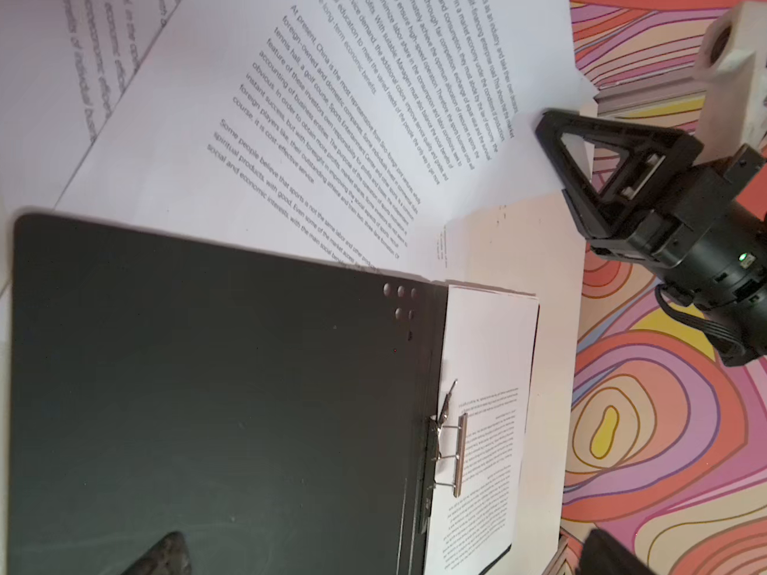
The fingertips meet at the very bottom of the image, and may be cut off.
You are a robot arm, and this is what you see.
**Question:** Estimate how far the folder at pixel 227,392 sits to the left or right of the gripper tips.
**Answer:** 0.074 m left.

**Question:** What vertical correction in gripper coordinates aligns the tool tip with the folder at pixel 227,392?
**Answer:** 0.024 m down.

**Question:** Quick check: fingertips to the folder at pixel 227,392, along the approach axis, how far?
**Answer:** 0.101 m.

